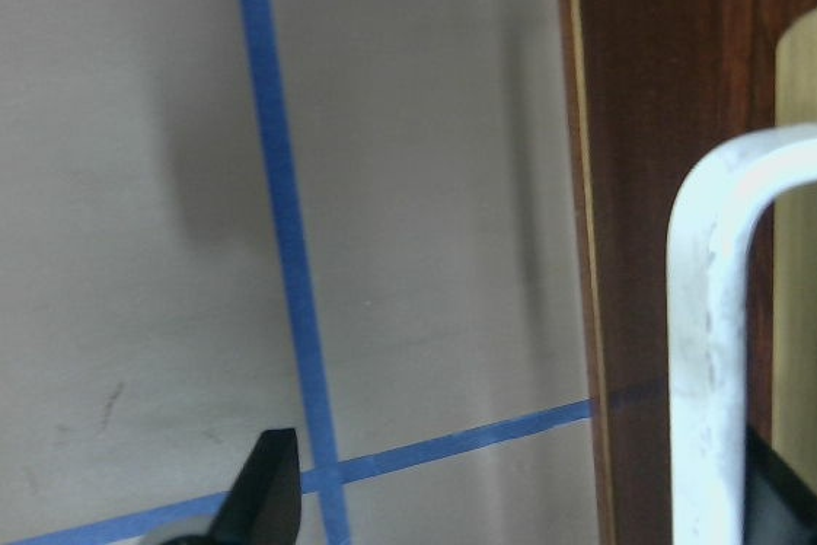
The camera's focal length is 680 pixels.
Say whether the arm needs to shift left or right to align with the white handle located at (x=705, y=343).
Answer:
Right!
